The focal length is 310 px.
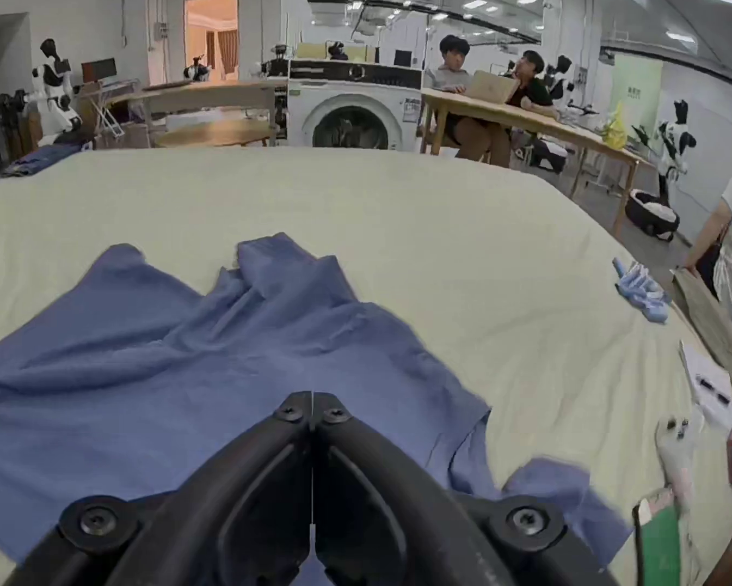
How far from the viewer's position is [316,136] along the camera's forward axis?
49.50 inches

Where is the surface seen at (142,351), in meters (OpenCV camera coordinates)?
(-0.196, 0.058, 0.226)

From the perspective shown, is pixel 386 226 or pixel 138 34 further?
pixel 138 34

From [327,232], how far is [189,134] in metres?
1.569

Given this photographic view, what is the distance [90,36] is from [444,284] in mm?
6274

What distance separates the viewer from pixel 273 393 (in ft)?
0.761

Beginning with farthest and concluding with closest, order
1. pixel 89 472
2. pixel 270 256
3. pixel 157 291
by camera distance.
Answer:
pixel 270 256
pixel 157 291
pixel 89 472

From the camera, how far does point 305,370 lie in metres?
0.252

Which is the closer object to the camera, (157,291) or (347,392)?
(347,392)

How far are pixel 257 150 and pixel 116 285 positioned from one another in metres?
0.668

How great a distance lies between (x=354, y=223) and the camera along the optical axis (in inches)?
19.73

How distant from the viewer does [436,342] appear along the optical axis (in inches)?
12.84

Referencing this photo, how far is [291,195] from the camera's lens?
561 millimetres

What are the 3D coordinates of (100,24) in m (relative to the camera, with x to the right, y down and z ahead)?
(-4.232, -4.446, 2.376)

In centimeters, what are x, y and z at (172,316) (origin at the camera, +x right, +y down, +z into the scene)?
(-19.0, 2.7, 26.7)

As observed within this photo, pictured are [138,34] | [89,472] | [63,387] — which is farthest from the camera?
[138,34]

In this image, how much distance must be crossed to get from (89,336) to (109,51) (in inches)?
250.86

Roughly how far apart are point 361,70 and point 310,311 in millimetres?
1199

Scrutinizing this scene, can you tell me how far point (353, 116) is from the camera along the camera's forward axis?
3.980 ft

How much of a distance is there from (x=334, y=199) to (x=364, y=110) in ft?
2.865

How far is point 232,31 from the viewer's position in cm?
396.3

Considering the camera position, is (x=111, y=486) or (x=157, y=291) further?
(x=157, y=291)

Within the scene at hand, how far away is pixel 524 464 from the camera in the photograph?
22.8cm
